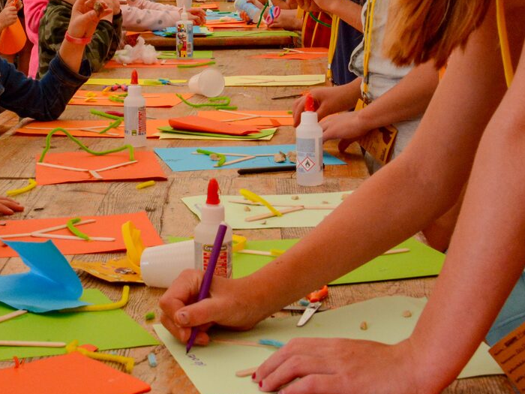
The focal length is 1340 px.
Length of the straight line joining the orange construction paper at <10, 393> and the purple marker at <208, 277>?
about 0.23 m
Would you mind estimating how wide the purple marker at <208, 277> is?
about 0.01 m
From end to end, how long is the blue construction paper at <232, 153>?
about 0.27 m
